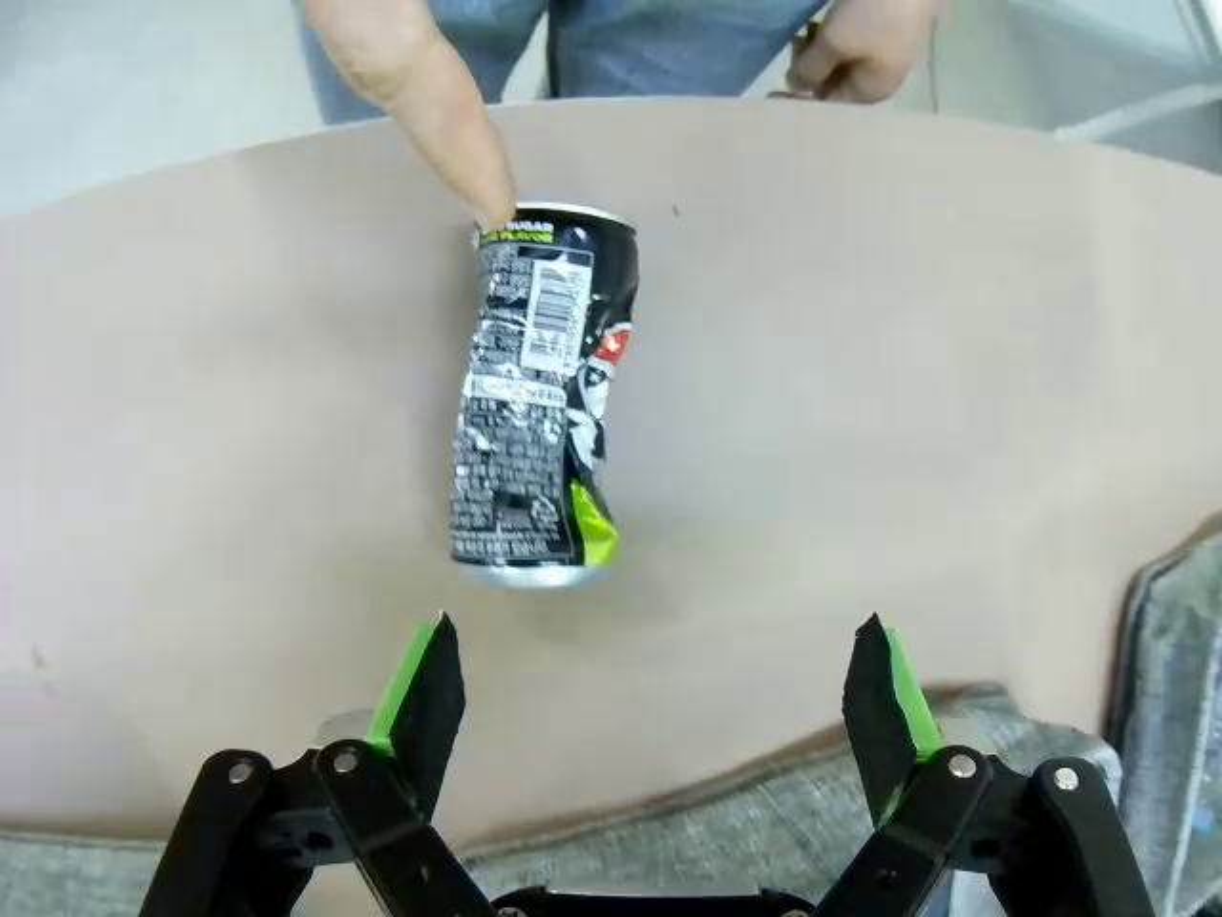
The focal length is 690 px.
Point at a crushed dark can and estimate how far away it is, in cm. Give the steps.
Pixel: (531, 524)
Endpoints: (529, 587), (556, 204)
Apparent size = √((556 - 529)² + (587 - 204)²) = 384 px
Real size ≈ 11.1 cm
Depth = focal length · real size / apparent size = 690 · 11.1 / 384 = 19.9 cm
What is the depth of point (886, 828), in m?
0.080
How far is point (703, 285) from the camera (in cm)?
25.1
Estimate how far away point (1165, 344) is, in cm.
32.3
